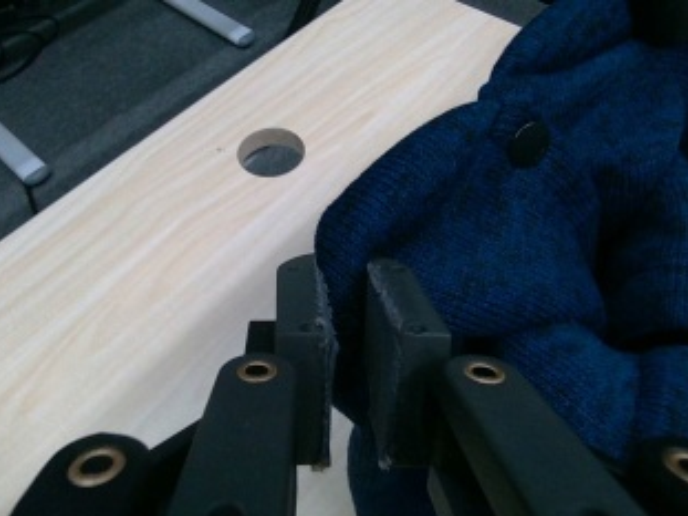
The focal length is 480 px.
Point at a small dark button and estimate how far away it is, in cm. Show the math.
Position in the image: (527, 147)
Endpoints: (512, 162), (544, 129)
Span in the image = sqrt((544 - 512)^2 + (162 - 129)^2) = 46 px
Actual span ≈ 1.3 cm
Distance = focal length * actual span / span in the image = 480 * 1.3 / 46 = 13.6 cm
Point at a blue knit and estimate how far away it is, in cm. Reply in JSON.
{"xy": [560, 251], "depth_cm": 12.8}
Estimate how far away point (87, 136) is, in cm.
136.5
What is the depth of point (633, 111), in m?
0.144
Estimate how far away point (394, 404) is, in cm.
7.7
